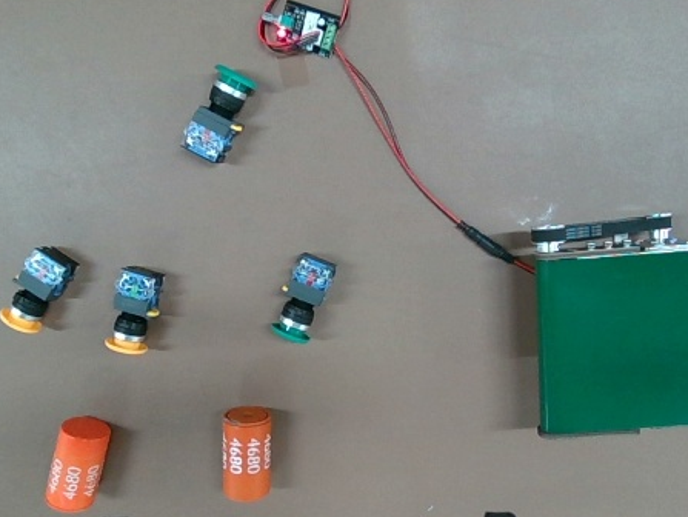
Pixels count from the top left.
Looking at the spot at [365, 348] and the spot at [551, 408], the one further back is the spot at [365, 348].
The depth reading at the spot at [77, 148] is 22.1 in.
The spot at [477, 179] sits 21.3 in from the camera.
